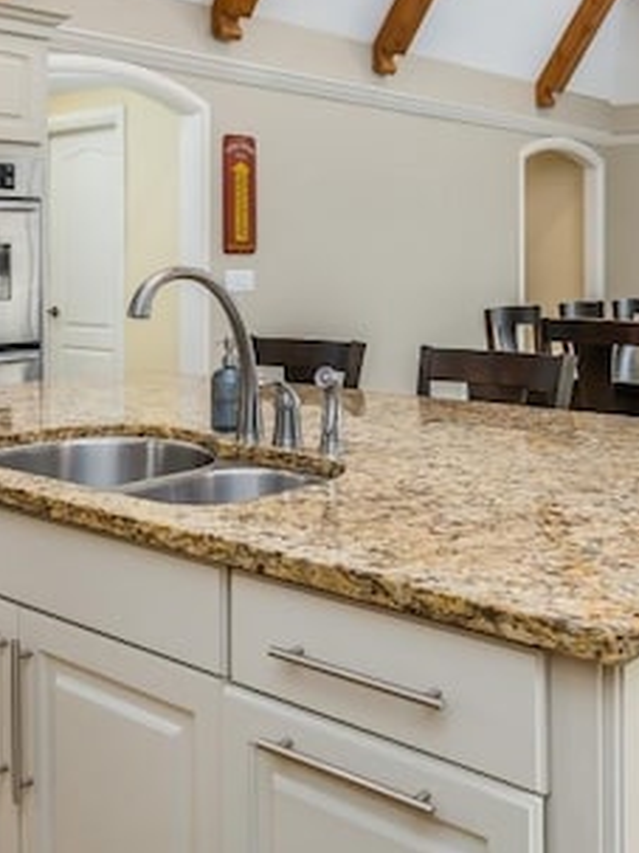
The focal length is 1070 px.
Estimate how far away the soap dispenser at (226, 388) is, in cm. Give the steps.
Edge pixels: (224, 343), (224, 434)
Physical size ≈ 18.5 cm
Size in pixels = 434 - 343 = 91 px
Depth = focal length * physical size / size in pixels = 1070 * 18.5 / 91 = 217.5 cm
